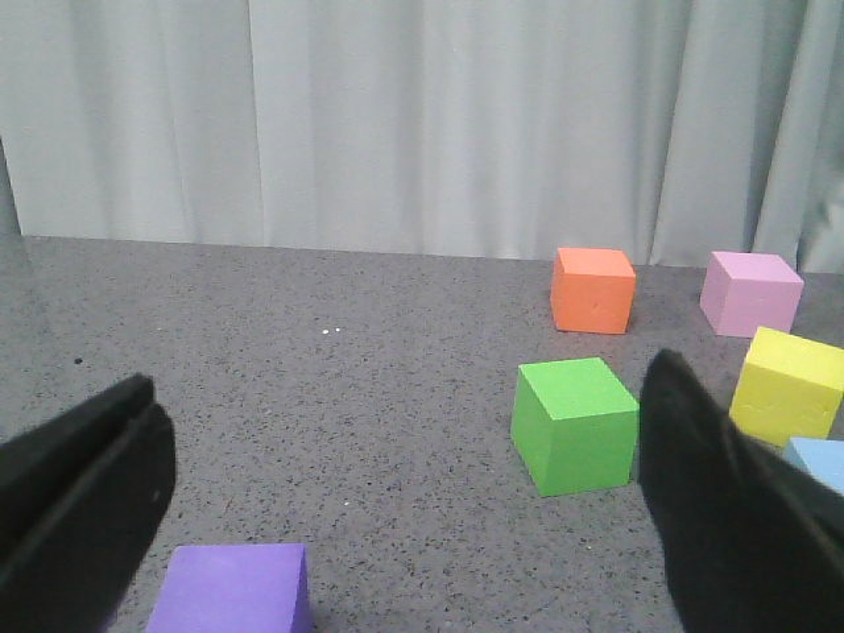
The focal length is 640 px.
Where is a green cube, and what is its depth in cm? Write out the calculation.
Position in the image: (575, 425)
Opposite edges: (569, 360), (580, 491)
Size in pixels = √((580 − 569)² + (491 − 360)²) = 131 px
True size ≈ 8.4 cm
Distance = focal length × true size ÷ size in pixels = 640 × 8.4 ÷ 131 = 41.0 cm
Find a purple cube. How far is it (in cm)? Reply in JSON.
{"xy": [234, 588], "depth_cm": 28.3}
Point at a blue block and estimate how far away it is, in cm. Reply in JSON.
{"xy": [820, 462], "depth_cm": 36.4}
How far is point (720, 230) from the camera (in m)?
0.72
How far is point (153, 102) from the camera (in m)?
0.70
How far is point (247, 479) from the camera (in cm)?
42.3
